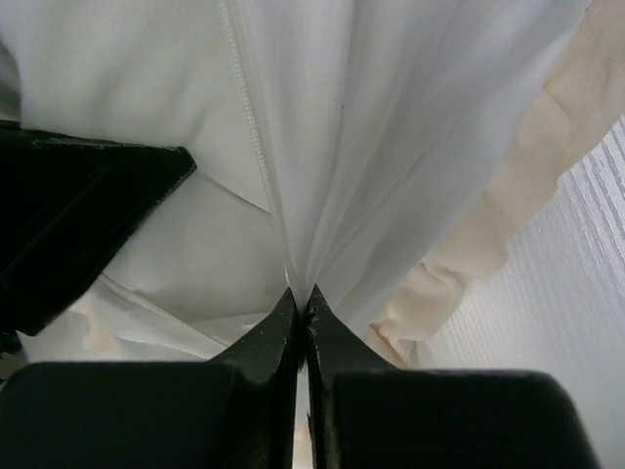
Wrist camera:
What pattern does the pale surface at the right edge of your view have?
It has fine parallel lines or ridges.

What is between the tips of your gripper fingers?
A gathered piece of thin white fabric is between them.

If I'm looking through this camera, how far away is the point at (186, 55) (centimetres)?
16.2

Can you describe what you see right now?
My black gripper fingers are at the bottom with white fabric bunched between their tips, with more white and cream cloth around it and a black angular object at the left.

